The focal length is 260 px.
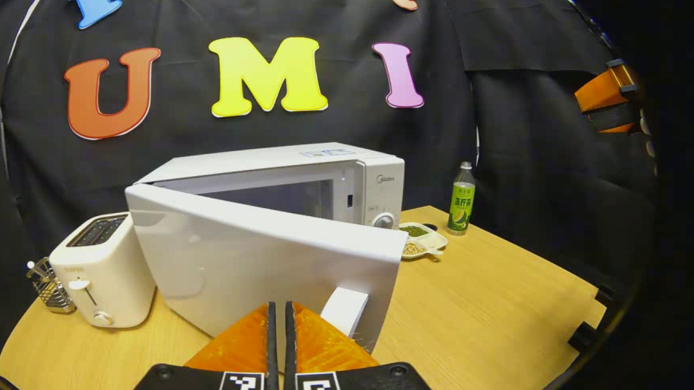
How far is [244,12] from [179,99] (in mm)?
379

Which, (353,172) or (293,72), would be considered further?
(293,72)

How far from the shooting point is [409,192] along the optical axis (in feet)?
3.045

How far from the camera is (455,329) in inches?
12.19

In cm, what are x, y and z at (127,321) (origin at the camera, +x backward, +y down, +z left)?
(-22.6, 22.1, 31.0)

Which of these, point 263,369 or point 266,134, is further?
point 266,134

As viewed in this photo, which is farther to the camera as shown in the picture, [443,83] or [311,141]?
[443,83]

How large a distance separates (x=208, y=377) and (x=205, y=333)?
31.5 cm

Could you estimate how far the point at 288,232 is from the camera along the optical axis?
146mm

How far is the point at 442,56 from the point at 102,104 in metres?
1.179

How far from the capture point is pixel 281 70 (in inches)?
25.34

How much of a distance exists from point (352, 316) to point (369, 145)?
74.2 centimetres

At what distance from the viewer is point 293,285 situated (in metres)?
0.156

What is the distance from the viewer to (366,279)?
0.452 ft

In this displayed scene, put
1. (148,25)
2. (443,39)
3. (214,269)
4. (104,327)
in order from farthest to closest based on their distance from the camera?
(443,39) → (148,25) → (104,327) → (214,269)

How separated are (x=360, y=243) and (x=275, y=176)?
0.220 m

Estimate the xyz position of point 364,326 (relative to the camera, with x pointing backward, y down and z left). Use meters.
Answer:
(-0.152, 0.100, -0.017)

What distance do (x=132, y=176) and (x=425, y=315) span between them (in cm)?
74.5

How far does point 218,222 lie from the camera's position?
0.161 metres

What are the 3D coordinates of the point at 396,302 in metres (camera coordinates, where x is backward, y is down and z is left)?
(-0.384, 0.198, -0.090)

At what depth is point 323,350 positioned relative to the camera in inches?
3.48

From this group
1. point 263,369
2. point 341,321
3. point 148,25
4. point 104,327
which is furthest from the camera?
point 148,25

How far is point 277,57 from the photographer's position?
2.056 ft
